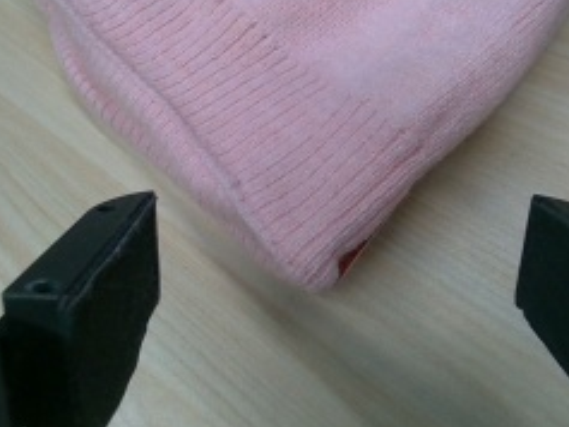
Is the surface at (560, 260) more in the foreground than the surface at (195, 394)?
yes
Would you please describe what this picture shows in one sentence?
A pink knitted item with a ribbed edge lies on a light wood-grain surface, with a bit of something red peeking out from under it and dark gripper fingers at both sides.
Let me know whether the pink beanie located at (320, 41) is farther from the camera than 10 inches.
no
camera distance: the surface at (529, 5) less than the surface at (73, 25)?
yes
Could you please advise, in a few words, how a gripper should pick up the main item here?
Gently pinch a fold of the fabric.
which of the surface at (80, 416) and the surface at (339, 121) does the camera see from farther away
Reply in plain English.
I'd go with the surface at (339, 121).
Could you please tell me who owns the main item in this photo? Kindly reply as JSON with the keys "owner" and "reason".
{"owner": null, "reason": "I'm sorry, but a photo alone can't show who owns this item."}
